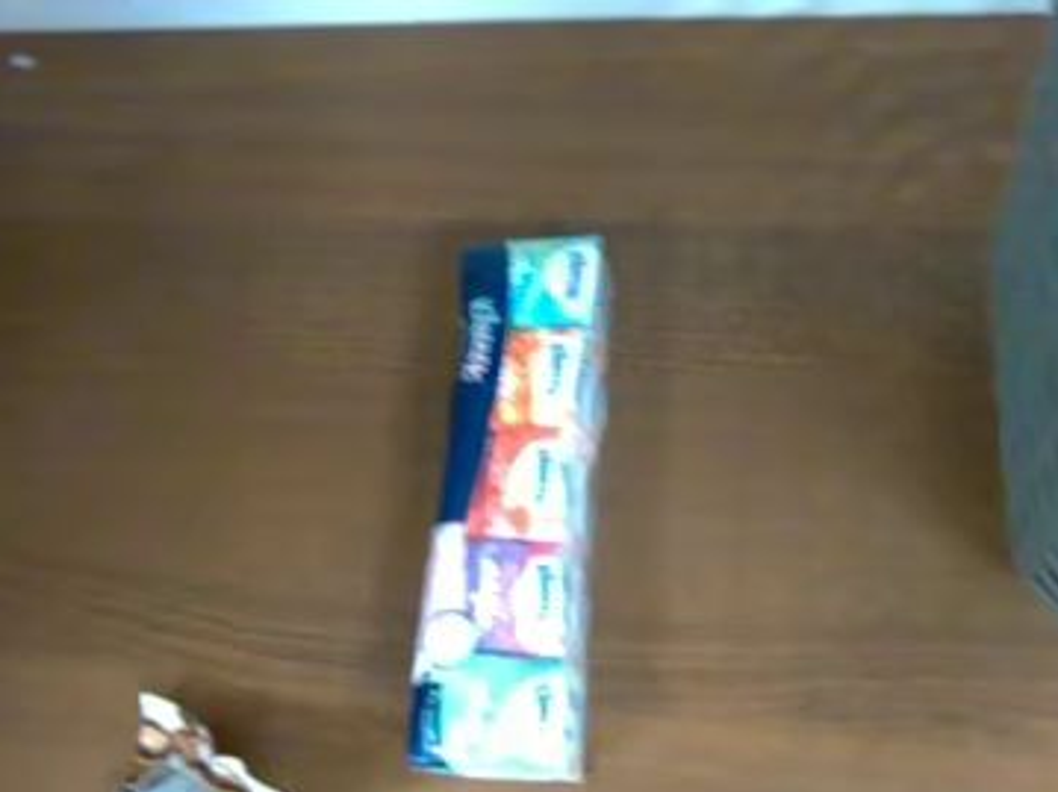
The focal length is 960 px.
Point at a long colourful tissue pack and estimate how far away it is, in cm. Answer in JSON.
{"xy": [496, 731], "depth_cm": 42.0}
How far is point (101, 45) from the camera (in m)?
0.650
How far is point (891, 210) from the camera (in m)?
0.538
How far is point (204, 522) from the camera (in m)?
0.535
